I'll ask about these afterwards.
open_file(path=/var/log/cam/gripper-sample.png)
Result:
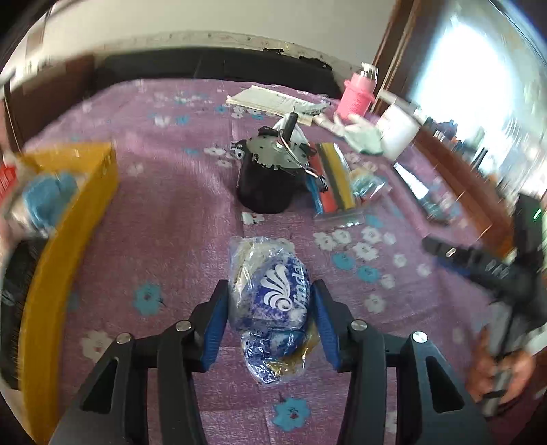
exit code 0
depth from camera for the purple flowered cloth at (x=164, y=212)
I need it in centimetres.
16.6cm
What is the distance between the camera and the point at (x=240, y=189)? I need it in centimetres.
18.9cm
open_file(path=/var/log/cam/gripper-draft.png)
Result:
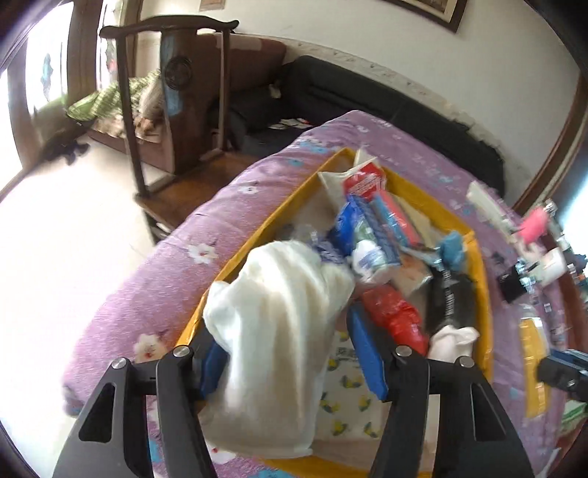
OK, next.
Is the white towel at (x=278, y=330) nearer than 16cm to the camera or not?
Yes
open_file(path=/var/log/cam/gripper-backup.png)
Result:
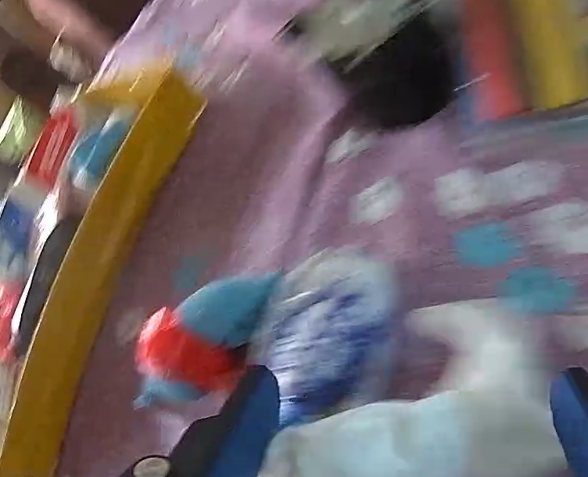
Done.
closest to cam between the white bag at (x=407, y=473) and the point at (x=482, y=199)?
The white bag at (x=407, y=473)
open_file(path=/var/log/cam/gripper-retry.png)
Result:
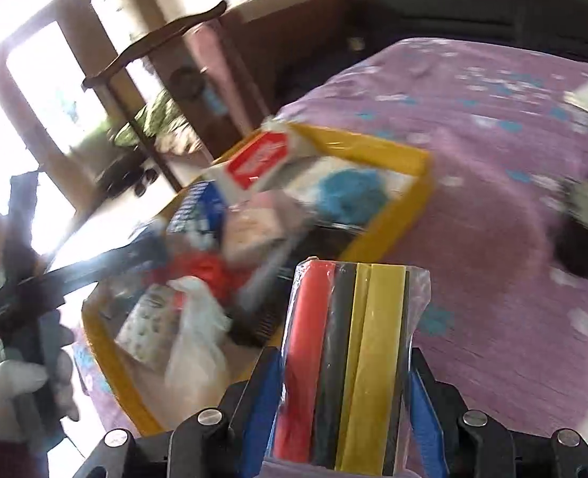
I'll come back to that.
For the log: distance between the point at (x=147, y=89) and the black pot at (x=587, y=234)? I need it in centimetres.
342.9cm
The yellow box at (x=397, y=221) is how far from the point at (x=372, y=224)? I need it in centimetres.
3.4cm
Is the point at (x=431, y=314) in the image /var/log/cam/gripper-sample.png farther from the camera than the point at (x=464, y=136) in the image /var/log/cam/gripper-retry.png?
No
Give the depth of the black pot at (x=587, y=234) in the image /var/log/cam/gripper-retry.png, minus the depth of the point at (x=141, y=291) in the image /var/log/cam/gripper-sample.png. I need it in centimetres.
3.6cm
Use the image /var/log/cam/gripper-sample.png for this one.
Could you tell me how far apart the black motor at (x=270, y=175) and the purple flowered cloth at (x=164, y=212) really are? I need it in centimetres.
9.7cm
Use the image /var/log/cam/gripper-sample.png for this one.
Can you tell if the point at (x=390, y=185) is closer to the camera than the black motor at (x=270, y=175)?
No
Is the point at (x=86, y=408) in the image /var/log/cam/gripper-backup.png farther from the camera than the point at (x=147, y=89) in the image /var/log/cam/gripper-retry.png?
No
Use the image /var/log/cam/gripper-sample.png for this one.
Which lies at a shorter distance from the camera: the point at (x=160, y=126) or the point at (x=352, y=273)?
The point at (x=352, y=273)
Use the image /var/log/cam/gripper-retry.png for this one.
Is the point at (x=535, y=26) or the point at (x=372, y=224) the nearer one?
The point at (x=372, y=224)
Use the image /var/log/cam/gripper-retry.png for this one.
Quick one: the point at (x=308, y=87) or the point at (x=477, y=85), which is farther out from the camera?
The point at (x=308, y=87)
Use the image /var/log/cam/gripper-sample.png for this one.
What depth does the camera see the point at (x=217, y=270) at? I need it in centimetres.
14.6cm
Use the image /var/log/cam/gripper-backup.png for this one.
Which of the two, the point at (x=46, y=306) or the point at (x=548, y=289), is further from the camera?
The point at (x=46, y=306)
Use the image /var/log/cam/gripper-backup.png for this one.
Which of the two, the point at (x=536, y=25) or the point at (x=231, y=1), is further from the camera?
The point at (x=231, y=1)
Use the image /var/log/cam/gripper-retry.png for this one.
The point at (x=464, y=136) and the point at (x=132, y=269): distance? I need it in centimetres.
37.0cm
